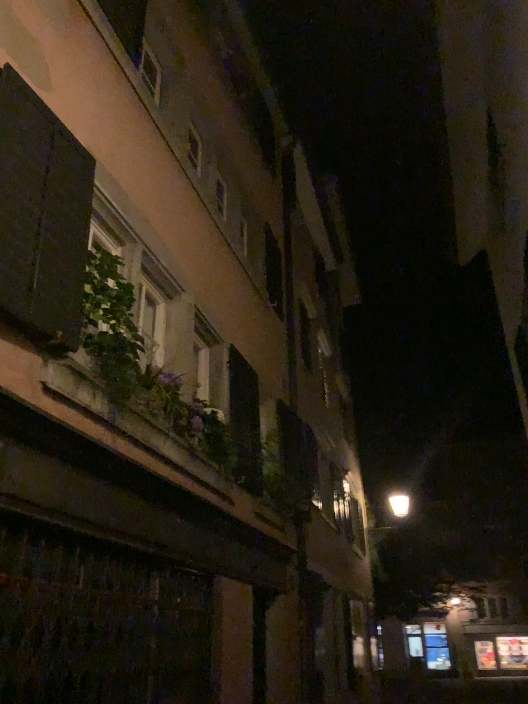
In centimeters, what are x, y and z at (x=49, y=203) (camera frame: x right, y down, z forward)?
(-113, -75, 313)

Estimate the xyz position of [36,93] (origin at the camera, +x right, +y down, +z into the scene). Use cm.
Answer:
(-126, -139, 326)

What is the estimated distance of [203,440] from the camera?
15.0ft

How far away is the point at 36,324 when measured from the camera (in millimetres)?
2855

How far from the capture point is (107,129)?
4.14 m

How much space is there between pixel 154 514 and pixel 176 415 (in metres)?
0.73

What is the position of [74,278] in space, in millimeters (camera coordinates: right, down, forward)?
(-1025, -364, 3195)

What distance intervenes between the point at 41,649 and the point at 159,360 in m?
2.61

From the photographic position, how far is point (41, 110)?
3256mm

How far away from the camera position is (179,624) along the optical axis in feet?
13.4

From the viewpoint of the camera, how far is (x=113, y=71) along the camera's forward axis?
4.59 m

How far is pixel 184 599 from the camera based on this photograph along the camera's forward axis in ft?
13.8

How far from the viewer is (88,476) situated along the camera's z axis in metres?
3.13

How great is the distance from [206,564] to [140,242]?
2540 mm

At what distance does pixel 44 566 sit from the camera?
9.72 ft
